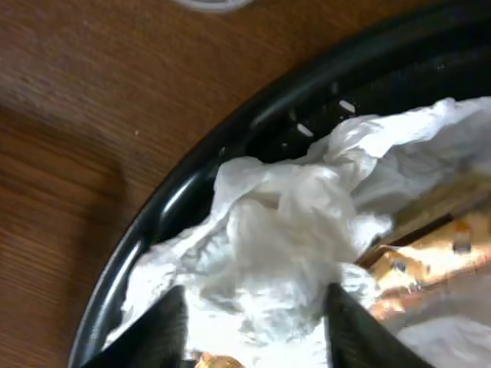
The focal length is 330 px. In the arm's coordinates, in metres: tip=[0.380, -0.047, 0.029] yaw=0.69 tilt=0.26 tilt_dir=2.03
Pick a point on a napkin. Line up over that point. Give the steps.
Napkin: at (287, 221)
Going straight down, the gripper lands at: (255, 301)
Gap right in the picture: about 0.008 m
Gap up in the picture: about 0.026 m
Picture right, in the arm's axes = (cos(yaw), sin(yaw)) = (cos(0.69), sin(0.69)) = (0.771, 0.637)
Picture up, in the arm's axes = (-sin(yaw), cos(yaw)) = (-0.637, 0.771)
Move = gap right * picture right + gap up * picture up = 0.008 * (0.771, 0.637) + 0.026 * (-0.637, 0.771) = (-0.010, 0.025) m
Target = tip + move = (0.380, -0.047) + (-0.010, 0.025) = (0.370, -0.022) m
Distance to move = sqrt((-0.010)^2 + 0.025^2) = 0.027 m
Already lined up (within 0.02 m)? 0.027 >= 0.02, so no
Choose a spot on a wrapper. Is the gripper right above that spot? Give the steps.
Wrapper: at (447, 250)
Going straight down, the gripper lands at: (255, 301)
Gap right in the picture: about 0.058 m
Gap up in the picture: about 0.013 m
Picture right, in the arm's axes = (cos(yaw), sin(yaw)) = (cos(0.69), sin(0.69)) = (0.771, 0.637)
Picture up, in the arm's axes = (-sin(yaw), cos(yaw)) = (-0.637, 0.771)
Move = gap right * picture right + gap up * picture up = 0.058 * (0.771, 0.637) + 0.013 * (-0.637, 0.771) = (0.036, 0.047) m
Target = tip + move = (0.380, -0.047) + (0.036, 0.047) = (0.416, 0.000) m
Distance to move = sqrt(0.036^2 + 0.047^2) = 0.059 m
Lined up (within 0.02 m)? 0.059 >= 0.02, so no
